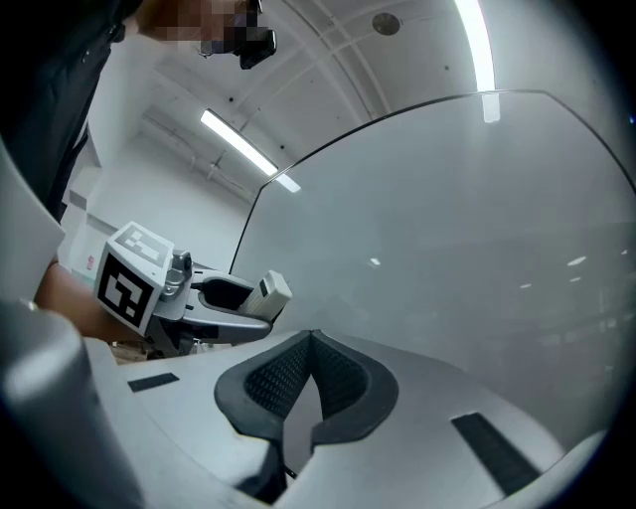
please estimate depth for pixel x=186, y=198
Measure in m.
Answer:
2.103 m.
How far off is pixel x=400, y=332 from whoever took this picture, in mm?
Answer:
156 mm.
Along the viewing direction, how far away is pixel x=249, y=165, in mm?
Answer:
2513 mm.
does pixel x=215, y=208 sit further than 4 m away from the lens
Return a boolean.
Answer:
False
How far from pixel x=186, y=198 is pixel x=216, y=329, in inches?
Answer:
125.6 in.
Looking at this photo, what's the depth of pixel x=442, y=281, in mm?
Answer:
147 mm.
